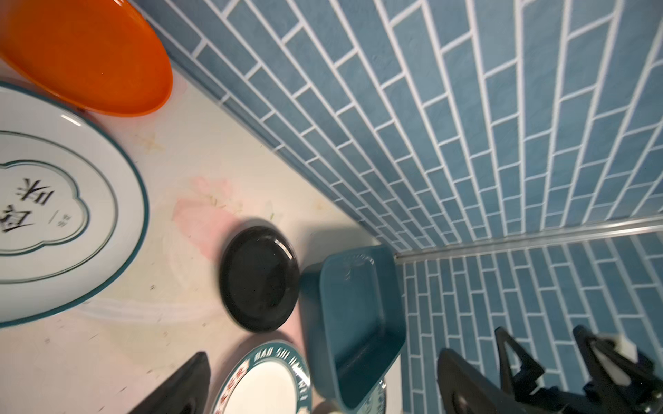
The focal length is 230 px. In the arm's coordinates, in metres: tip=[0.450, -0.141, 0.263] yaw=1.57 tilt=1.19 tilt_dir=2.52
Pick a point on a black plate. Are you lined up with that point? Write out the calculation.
Black plate: at (259, 275)
Going straight down, the gripper lands at: (110, 345)
Error right in the picture ≈ 0.154 m
Error up in the picture ≈ 0.084 m
Picture right, in the arm's axes = (cos(yaw), sin(yaw)) = (cos(1.57), sin(1.57)) = (0.001, 1.000)
Picture up, in the arm's axes = (-sin(yaw), cos(yaw)) = (-1.000, 0.001)
Move = error right * picture right + error up * picture up = 0.154 * (0.001, 1.000) + 0.084 * (-1.000, 0.001) = (-0.084, 0.154) m
Target = tip + move = (0.450, -0.141) + (-0.084, 0.154) = (0.366, 0.013) m
Length of the move = sqrt((-0.084)^2 + 0.154^2) = 0.175 m
Lined up (within 0.02 m)? 0.175 >= 0.02, so no
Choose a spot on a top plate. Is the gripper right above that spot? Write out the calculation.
Top plate: at (86, 48)
Going straight down, the gripper lands at: (110, 345)
Error right in the picture ≈ -0.096 m
Error up in the picture ≈ 0.273 m
Picture right, in the arm's axes = (cos(yaw), sin(yaw)) = (cos(1.57), sin(1.57)) = (0.001, 1.000)
Picture up, in the arm's axes = (-sin(yaw), cos(yaw)) = (-1.000, 0.001)
Move = error right * picture right + error up * picture up = -0.096 * (0.001, 1.000) + 0.273 * (-1.000, 0.001) = (-0.273, -0.096) m
Target = tip + move = (0.450, -0.141) + (-0.273, -0.096) = (0.177, -0.237) m
Length of the move = sqrt((-0.273)^2 + (-0.096)^2) = 0.289 m
Lined up (within 0.02 m)? 0.289 >= 0.02, so no
